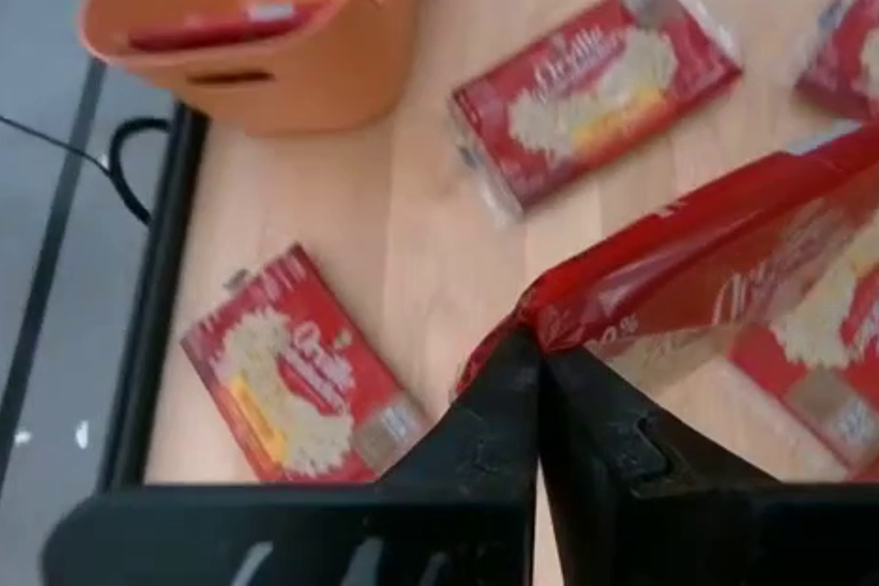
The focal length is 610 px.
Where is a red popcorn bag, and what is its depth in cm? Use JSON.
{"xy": [595, 87], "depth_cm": 39.0}
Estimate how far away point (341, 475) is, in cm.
35.0
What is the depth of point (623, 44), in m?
0.395
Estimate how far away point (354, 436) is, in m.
0.355
